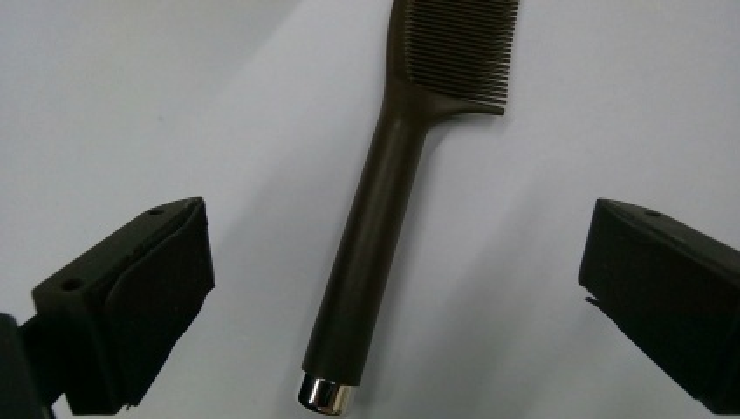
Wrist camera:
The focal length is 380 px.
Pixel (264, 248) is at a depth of 14.6 cm.
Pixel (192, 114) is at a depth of 16.9 cm.
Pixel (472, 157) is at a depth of 14.4 cm.
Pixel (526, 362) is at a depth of 12.2 cm.
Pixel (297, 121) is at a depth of 16.0 cm.
